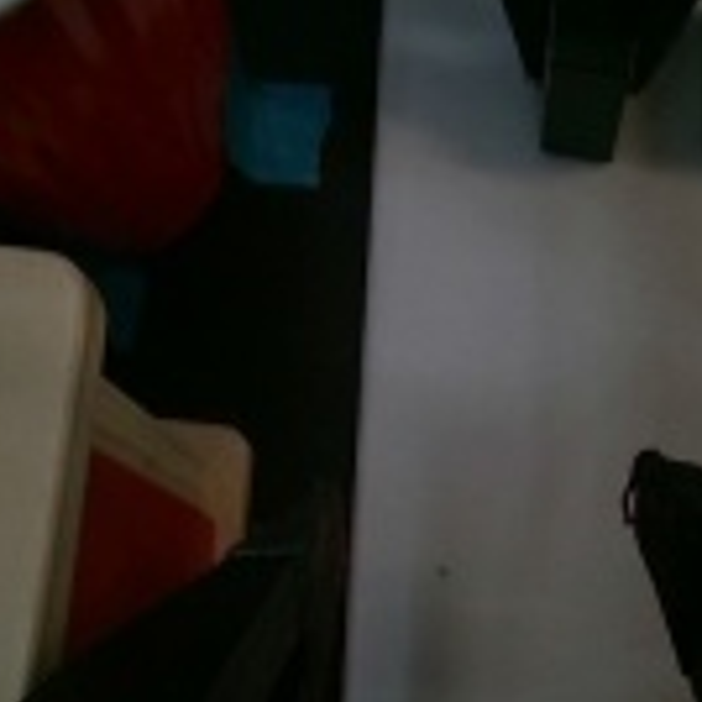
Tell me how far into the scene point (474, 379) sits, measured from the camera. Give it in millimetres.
Approx. 208 mm.
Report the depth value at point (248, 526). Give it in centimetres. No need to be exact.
Approx. 21 cm.
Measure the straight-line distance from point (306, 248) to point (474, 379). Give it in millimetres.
Approx. 53 mm.
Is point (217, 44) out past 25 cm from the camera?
No.
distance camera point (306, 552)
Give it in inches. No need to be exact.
Approx. 5 in.
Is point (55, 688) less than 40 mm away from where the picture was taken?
No.
